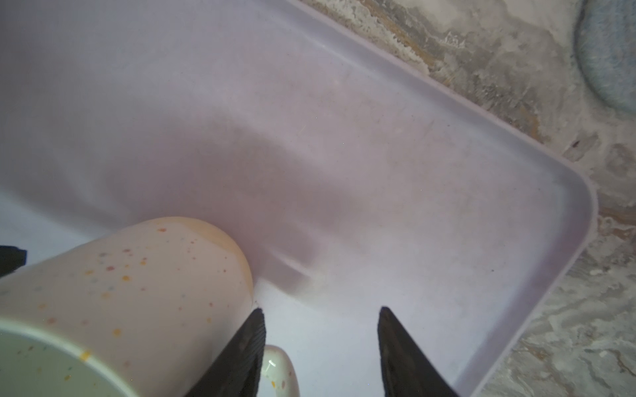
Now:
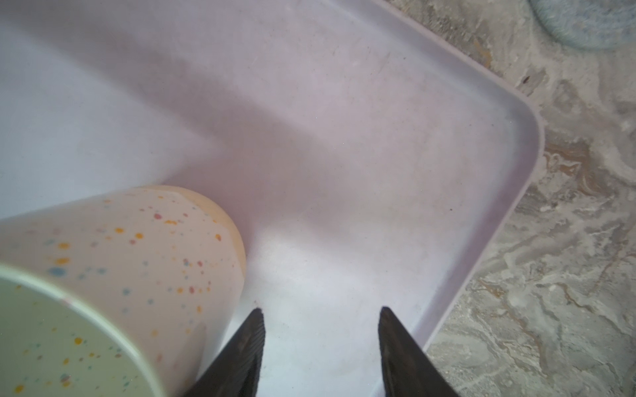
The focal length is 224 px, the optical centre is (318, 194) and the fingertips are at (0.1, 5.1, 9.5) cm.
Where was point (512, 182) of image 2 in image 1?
[560, 247]
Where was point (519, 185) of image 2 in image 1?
[570, 252]
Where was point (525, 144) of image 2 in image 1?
[575, 210]
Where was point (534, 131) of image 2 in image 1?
[585, 199]
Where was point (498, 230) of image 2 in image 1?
[545, 295]
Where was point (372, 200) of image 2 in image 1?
[408, 257]
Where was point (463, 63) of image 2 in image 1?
[508, 133]
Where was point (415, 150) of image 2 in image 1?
[456, 211]
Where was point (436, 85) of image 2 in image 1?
[480, 150]
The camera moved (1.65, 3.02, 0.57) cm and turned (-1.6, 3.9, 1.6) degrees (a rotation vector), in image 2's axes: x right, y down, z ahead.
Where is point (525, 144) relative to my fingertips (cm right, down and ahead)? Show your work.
In image 1: (575, 210)
Lens distortion: small
Without the rotation = (575, 210) rotated by (1.6, -3.9, -1.6) degrees = (542, 196)
Disparity in y = 196 - 144 = 52 px
Pixels from centre = 196 - 194 = 2 px
Depth = (focal length * move down - pixels from centre * move ahead) / disparity = (224 * 3.02 - 2 * 0.57) / 52 = (676.48 - 1.14) / 52 = 675.34 / 52 = 13.0 cm
Right of the camera: about 12.1 cm
Down from the camera: about -2.7 cm
Offset = (right, down, depth) - fingertips = (12.1, -2.7, 13.0) - (0.1, 5.1, 9.5) = (12.0, -7.8, 3.5) cm
Between the fingers? no
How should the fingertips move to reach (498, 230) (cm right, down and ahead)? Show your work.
In image 1: (545, 295)
Lens distortion: small, but non-square pixels can throw off triangulation
Estimated depth: about 14.3 cm
Right of the camera = (x - centre x) * depth / focal length = (498 - 318) * 14.3 / 224 = 11.5 cm
Down from the camera = (y - centre y) * depth / focal length = (230 - 194) * 14.3 / 224 = 2.3 cm
Offset = (right, down, depth) - fingertips = (11.5, 2.3, 14.3) - (0.1, 5.1, 9.5) = (11.4, -2.8, 4.8) cm
Between the fingers? no
